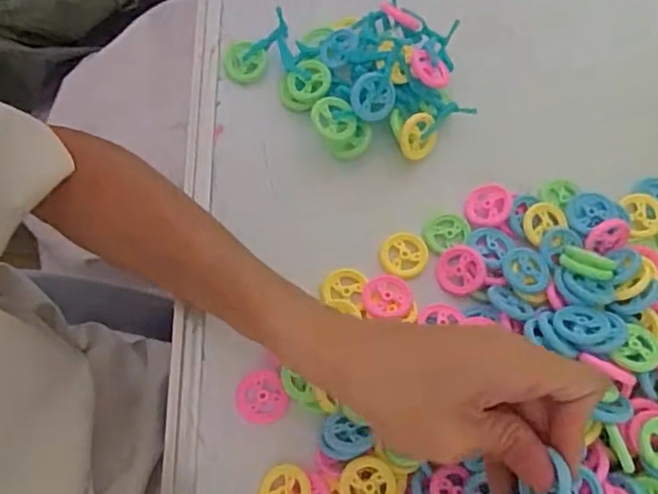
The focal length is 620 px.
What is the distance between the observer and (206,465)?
1.126 ft

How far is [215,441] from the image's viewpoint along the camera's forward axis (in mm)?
348

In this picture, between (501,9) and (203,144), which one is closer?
(203,144)

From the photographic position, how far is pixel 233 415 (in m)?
0.352

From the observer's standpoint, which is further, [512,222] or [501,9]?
[501,9]

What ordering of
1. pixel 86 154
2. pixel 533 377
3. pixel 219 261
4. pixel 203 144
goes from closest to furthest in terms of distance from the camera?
1. pixel 533 377
2. pixel 219 261
3. pixel 86 154
4. pixel 203 144

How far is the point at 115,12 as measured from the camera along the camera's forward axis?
35.47 inches

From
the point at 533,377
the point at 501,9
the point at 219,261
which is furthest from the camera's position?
the point at 501,9

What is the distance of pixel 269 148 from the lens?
0.419 metres

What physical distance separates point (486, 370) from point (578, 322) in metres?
0.120

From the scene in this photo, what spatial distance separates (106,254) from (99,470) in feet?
0.476

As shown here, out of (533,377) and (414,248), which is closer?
(533,377)

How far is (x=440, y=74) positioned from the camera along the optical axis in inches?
15.96

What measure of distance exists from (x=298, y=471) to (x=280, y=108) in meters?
0.237

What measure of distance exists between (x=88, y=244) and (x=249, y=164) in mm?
117

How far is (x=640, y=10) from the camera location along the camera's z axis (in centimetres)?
49.4

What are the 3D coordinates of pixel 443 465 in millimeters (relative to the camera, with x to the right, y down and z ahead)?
(61, 117, 333)

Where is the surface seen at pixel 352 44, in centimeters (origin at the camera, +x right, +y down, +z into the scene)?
(1.6, -13.6, 41.7)

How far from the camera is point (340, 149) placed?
410 mm

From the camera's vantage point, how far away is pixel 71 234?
36.9cm

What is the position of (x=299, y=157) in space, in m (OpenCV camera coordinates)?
(-0.020, -0.061, 0.422)

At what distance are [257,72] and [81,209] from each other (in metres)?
0.159

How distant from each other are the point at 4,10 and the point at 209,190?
562 mm
